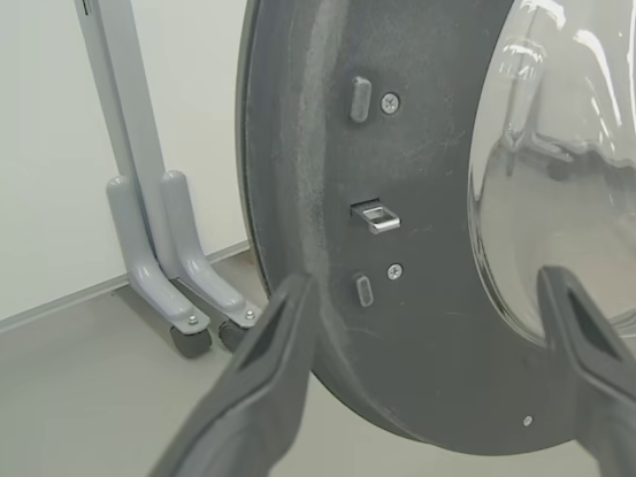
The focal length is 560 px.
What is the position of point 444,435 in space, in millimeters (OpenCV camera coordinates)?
(41, 64, 182)

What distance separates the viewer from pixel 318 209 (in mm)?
139

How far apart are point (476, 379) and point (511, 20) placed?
0.111 meters

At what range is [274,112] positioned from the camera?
0.133m

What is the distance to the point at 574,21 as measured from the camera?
5.49 inches

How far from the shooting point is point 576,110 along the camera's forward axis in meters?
0.145

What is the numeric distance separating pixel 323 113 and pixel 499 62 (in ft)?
0.168

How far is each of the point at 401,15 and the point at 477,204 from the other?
5.6 centimetres

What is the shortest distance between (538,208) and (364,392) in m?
0.073

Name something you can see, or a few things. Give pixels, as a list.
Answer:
- grey stand (94, 27)

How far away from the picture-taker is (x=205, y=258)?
32.76 inches

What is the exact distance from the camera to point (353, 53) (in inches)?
5.00

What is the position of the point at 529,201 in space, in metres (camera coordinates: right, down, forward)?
(0.060, -0.010, 0.154)

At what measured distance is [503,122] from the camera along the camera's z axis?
14.7 centimetres

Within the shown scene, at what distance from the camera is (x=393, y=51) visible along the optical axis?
0.428 feet
